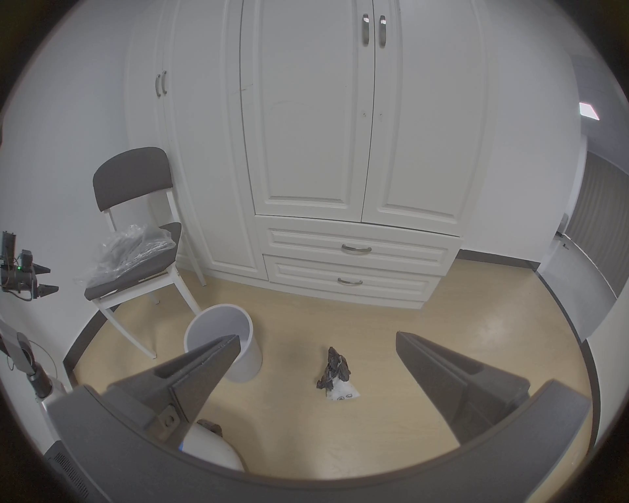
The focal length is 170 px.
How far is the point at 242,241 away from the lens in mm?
733

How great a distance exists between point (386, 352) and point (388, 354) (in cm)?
1.3

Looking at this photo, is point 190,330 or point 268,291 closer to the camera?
point 190,330

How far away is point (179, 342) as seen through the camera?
60.4 centimetres

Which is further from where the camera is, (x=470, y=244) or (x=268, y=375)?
(x=470, y=244)

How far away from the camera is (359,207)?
544 millimetres

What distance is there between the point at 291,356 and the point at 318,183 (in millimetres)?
652

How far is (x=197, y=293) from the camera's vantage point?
33.84 inches

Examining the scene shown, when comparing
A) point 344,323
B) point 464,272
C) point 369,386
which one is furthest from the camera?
point 464,272

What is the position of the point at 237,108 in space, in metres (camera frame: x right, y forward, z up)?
(-0.247, 0.415, 0.459)

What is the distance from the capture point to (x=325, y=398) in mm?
481

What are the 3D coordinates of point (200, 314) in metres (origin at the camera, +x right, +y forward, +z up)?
(-0.386, 0.489, -0.212)

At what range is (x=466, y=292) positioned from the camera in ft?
2.772

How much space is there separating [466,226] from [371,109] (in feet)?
1.637

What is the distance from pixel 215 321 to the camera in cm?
53.7

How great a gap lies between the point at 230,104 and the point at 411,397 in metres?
1.192

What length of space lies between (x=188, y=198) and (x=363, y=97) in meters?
0.793

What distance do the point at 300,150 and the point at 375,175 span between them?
0.786 ft

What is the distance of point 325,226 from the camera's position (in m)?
0.596

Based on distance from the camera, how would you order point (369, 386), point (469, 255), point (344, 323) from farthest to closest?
point (469, 255) > point (344, 323) > point (369, 386)

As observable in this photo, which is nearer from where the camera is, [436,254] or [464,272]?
[436,254]

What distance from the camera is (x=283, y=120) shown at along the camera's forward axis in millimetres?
425

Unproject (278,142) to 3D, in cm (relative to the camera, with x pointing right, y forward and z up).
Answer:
(-11.0, 46.8, 34.0)
